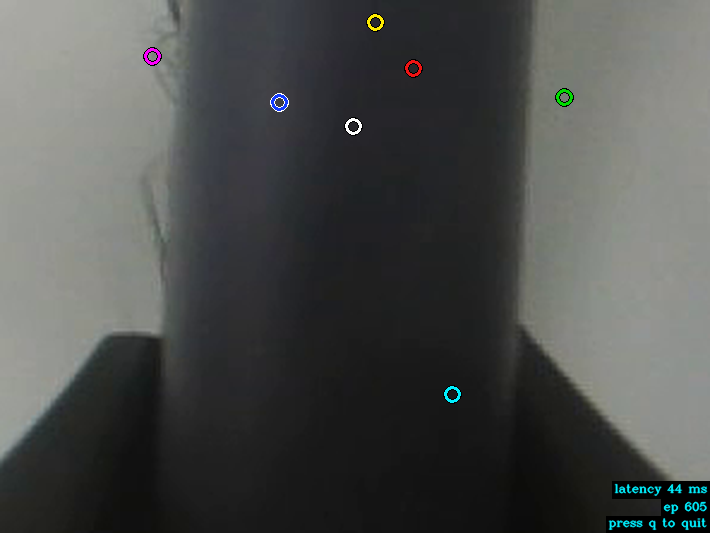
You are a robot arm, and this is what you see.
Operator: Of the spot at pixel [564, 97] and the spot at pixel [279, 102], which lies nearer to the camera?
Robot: The spot at pixel [279, 102]
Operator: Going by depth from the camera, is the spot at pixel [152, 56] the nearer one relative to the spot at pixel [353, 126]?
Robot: No
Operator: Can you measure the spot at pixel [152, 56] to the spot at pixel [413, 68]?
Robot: 3.6 inches
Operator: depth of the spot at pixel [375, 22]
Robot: 3.3 inches
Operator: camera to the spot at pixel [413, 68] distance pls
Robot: 3.4 inches
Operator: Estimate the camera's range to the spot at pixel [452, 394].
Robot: 3.7 inches
